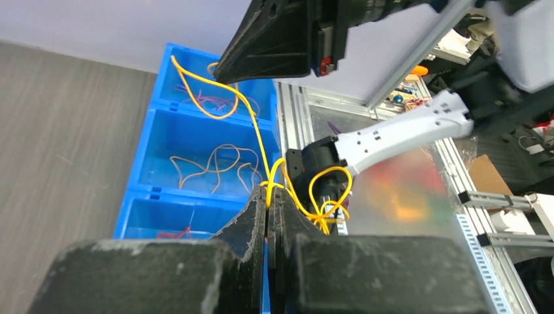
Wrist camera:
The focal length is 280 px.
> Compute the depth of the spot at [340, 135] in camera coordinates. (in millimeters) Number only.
478
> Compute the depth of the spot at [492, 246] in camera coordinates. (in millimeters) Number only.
674
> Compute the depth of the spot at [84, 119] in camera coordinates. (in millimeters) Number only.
507
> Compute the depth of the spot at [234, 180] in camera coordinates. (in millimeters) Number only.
541
